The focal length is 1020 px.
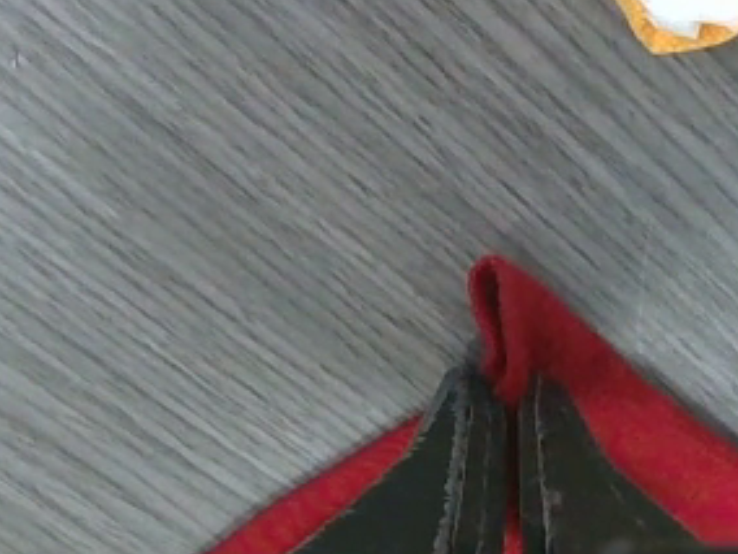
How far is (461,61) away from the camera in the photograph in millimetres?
134

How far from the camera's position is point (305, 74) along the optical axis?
136mm

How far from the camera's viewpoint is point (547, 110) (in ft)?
0.45

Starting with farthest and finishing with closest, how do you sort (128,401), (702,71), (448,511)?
(128,401) > (702,71) > (448,511)

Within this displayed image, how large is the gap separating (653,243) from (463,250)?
0.03m

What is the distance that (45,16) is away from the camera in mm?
136

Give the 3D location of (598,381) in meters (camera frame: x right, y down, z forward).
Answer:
(0.034, 0.015, 0.148)

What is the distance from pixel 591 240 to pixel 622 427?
30mm

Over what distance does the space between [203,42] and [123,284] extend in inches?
1.42

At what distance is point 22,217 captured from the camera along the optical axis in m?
0.15

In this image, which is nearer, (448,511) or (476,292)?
(448,511)

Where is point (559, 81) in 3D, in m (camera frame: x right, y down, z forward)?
(0.026, -0.026, 0.134)

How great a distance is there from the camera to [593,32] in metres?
0.13

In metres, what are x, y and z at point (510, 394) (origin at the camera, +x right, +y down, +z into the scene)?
(0.020, 0.017, 0.144)

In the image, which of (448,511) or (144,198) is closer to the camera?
(448,511)

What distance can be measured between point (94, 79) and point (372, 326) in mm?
50

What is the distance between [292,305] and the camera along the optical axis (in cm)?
14.9

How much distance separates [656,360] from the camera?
149mm

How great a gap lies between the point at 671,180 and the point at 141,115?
0.07m

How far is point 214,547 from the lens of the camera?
0.16m

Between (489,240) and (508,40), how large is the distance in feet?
0.09

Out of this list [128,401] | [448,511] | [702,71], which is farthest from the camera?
[128,401]

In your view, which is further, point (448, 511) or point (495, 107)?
point (495, 107)
